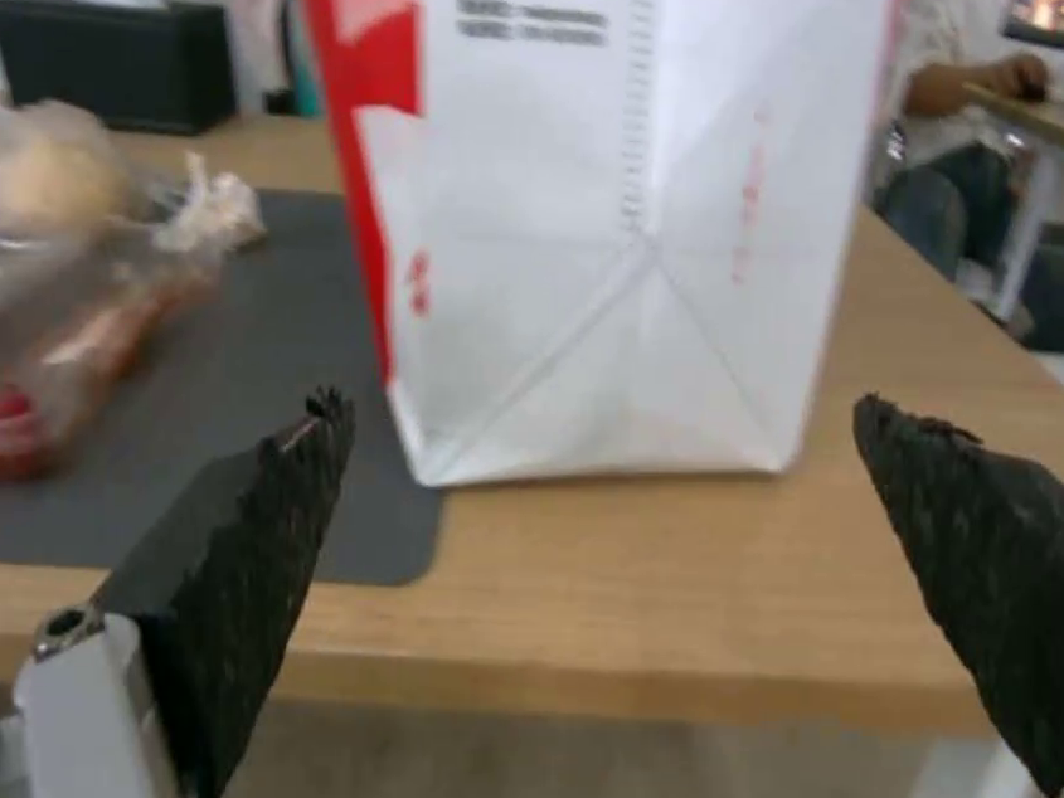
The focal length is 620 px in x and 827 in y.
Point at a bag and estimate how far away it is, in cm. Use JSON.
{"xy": [621, 200], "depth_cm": 26.1}
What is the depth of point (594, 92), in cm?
24.7
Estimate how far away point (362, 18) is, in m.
0.250
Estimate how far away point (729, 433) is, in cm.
30.7
